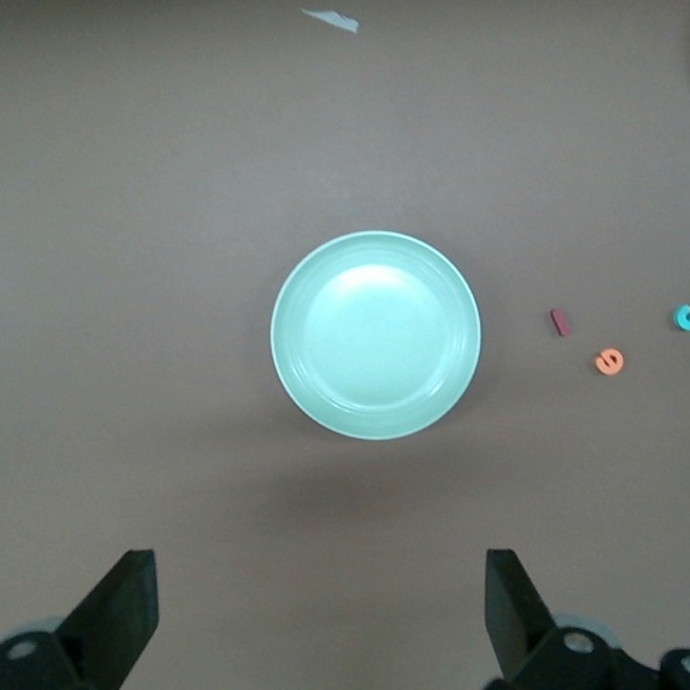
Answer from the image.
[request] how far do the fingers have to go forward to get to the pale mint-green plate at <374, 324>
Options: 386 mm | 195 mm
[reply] 386 mm
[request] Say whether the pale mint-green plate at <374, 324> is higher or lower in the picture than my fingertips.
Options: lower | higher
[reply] higher
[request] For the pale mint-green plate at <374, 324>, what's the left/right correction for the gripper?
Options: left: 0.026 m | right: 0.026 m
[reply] right: 0.026 m
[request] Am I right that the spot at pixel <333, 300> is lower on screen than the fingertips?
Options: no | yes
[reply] no
